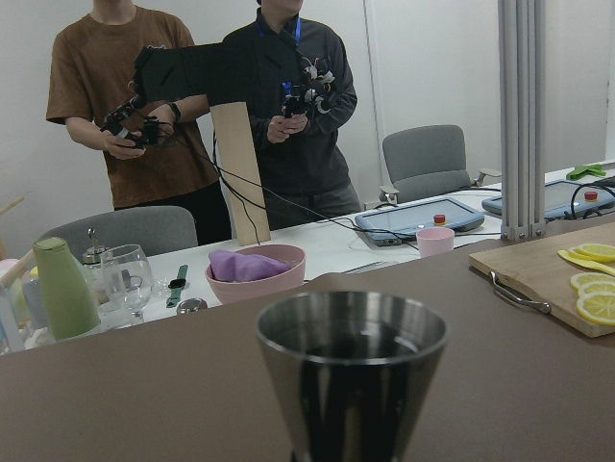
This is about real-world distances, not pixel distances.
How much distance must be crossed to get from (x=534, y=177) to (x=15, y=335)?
88.7 cm

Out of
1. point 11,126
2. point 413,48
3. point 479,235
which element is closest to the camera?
point 479,235

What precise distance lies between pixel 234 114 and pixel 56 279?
67.5 cm

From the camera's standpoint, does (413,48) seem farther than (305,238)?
Yes

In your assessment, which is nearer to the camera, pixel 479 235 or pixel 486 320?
pixel 486 320

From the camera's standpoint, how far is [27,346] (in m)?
0.738

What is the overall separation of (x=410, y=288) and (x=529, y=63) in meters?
0.384

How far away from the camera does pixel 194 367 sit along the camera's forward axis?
532 millimetres

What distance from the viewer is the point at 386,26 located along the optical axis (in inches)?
100.54

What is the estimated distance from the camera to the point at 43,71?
7.148 ft

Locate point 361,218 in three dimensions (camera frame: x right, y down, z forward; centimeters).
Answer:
(15.3, -4.2, 127.6)

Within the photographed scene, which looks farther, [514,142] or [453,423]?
[514,142]

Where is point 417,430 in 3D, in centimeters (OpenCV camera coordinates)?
(9.5, 17.1, 38.7)

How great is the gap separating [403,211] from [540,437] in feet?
3.144

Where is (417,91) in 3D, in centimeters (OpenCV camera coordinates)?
(66.3, -85.8, 271.0)

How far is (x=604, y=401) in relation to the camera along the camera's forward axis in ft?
1.269

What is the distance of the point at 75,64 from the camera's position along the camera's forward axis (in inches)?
56.88

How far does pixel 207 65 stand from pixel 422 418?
1023 millimetres

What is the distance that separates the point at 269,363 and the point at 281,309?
0.197 feet

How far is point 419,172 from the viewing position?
2.382 metres

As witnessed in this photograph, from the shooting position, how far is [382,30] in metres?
2.551

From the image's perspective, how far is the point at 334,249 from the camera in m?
1.154

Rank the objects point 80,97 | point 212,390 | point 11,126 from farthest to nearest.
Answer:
point 11,126
point 80,97
point 212,390
